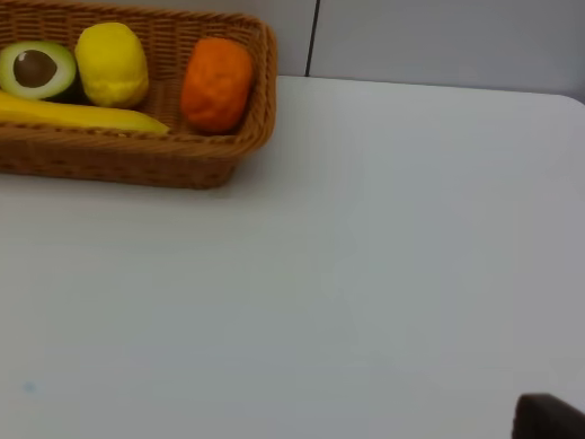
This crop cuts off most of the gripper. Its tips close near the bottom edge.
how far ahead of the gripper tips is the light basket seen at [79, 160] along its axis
~42 centimeters.

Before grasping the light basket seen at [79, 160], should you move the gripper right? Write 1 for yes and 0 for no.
0

